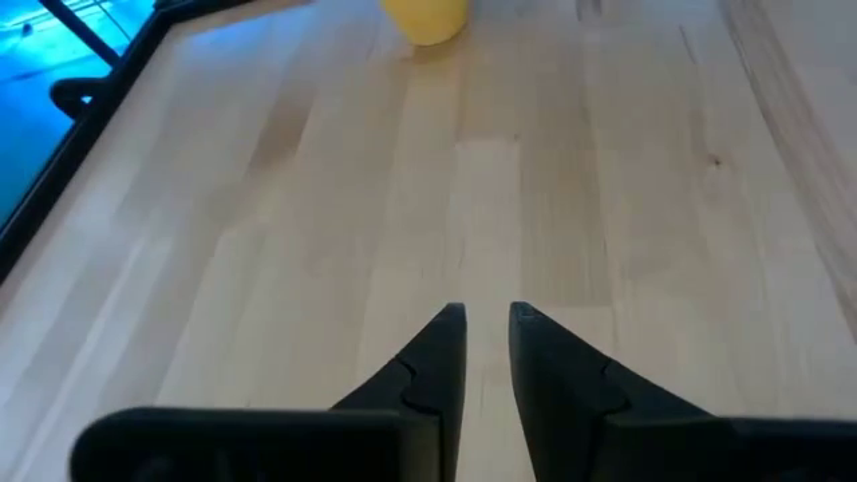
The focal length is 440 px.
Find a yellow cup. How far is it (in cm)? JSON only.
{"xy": [430, 20], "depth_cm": 36.6}
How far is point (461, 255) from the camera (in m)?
0.267
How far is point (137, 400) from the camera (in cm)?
28.4
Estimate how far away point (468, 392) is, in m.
0.223
